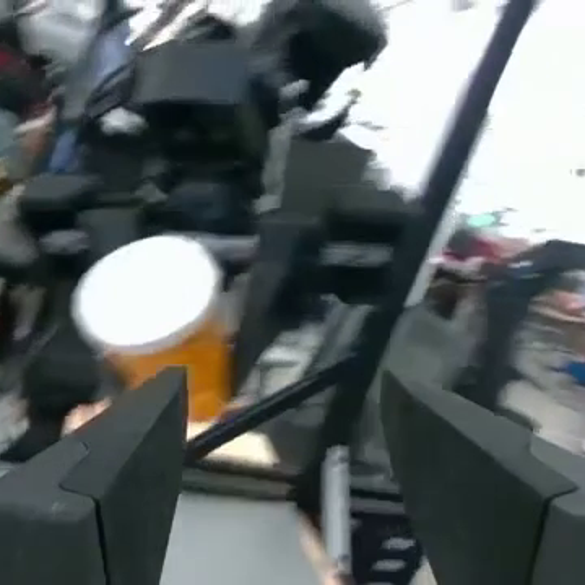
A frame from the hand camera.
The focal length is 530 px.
**Question:** 120 millimetres of clearance, enough for the white cap?
A: No
B: Yes
**Answer:** B

